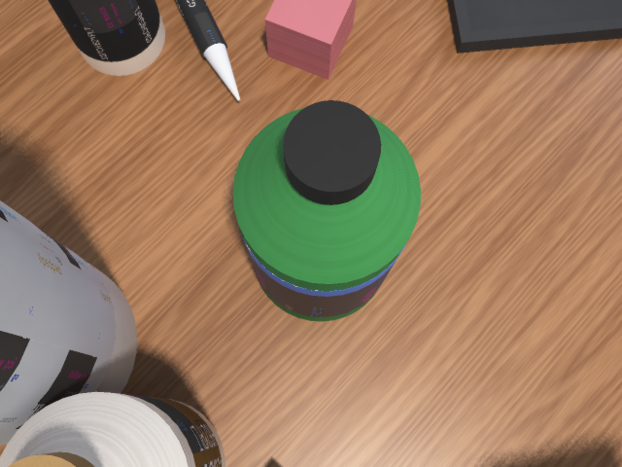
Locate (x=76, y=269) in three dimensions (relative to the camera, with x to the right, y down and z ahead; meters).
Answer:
(-0.091, 0.014, 0.256)

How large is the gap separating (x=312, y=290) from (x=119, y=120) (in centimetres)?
17.2

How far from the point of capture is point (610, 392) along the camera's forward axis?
12.77 inches

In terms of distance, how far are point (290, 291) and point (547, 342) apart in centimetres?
14.5

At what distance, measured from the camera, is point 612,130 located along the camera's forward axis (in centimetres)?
36.1

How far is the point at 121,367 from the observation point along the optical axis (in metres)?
0.306

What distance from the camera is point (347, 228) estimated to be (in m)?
0.221

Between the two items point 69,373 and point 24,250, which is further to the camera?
point 69,373

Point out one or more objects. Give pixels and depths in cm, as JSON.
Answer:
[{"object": "block", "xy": [309, 32], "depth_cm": 33.3}]

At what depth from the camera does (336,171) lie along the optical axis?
20.0 cm

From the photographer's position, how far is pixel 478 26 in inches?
14.68

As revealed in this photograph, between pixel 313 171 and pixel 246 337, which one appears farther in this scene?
pixel 246 337

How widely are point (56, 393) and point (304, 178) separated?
0.408ft

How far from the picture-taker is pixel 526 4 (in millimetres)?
377

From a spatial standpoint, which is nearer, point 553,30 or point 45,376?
point 45,376

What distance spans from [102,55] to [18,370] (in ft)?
0.648

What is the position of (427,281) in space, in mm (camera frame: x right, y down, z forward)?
(59, 24, 338)

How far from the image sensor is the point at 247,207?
236 mm
